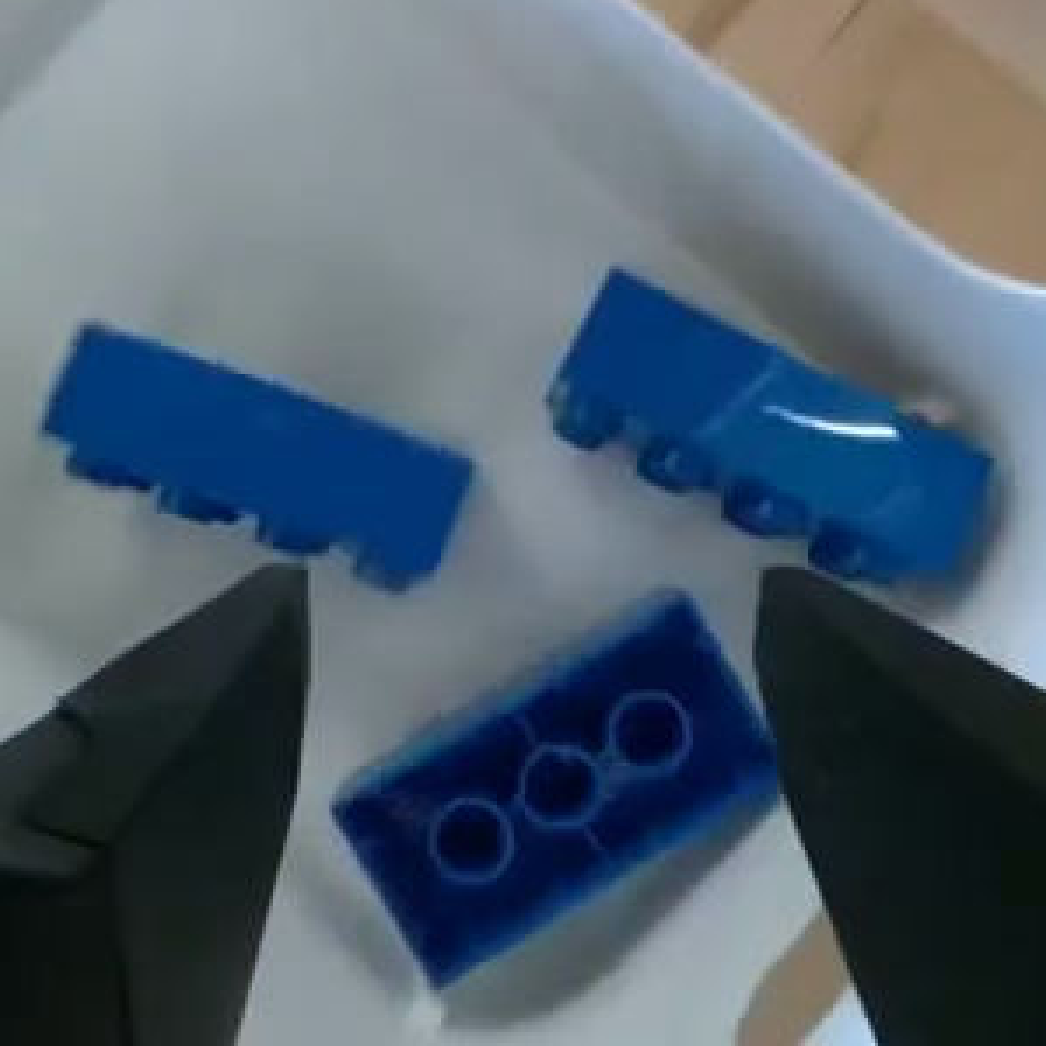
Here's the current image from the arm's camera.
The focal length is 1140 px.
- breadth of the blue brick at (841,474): 2.7 centimeters
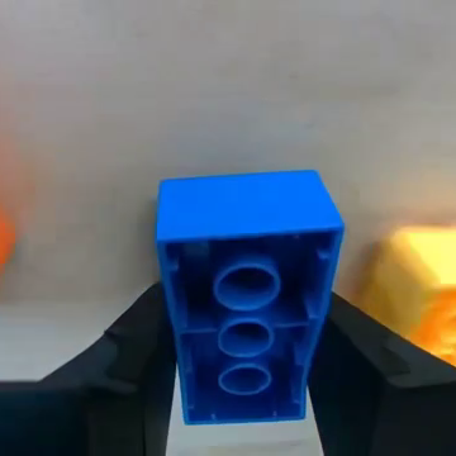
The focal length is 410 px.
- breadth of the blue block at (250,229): 3.1 centimeters
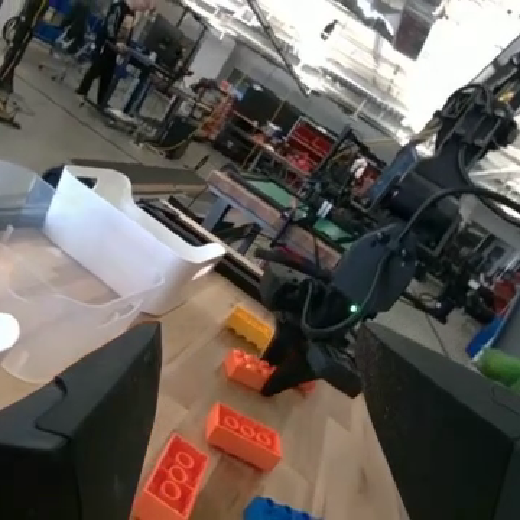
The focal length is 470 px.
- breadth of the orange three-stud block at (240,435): 3.3 centimeters
